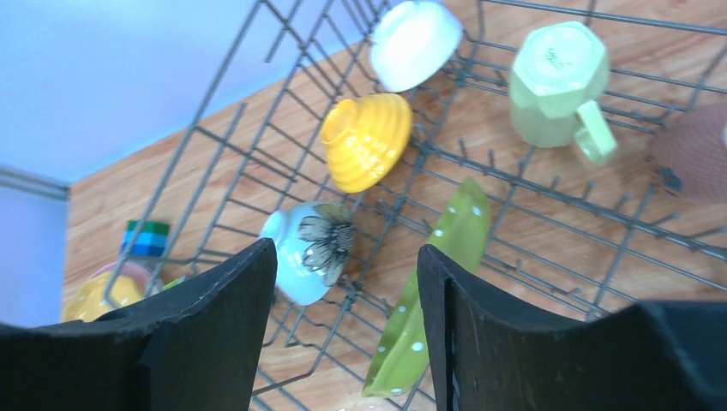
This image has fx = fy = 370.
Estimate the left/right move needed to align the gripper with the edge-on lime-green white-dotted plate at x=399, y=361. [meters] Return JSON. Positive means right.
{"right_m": 0.037}
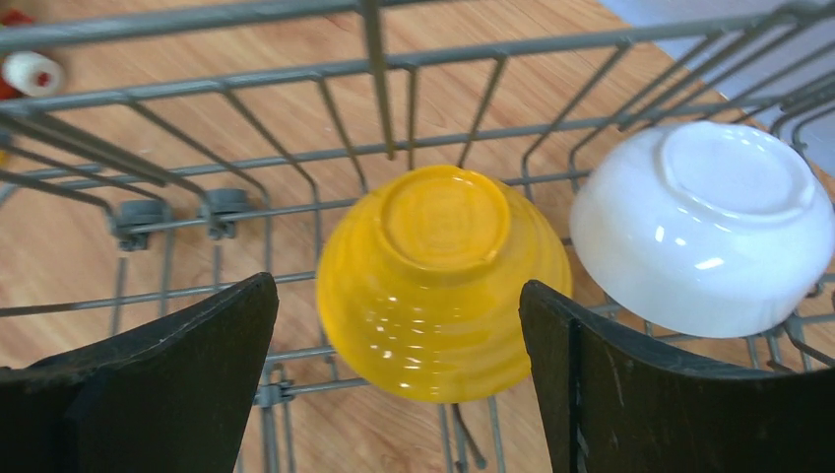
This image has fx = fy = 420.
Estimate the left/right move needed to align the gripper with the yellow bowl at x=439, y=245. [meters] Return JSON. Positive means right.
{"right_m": 0.016}
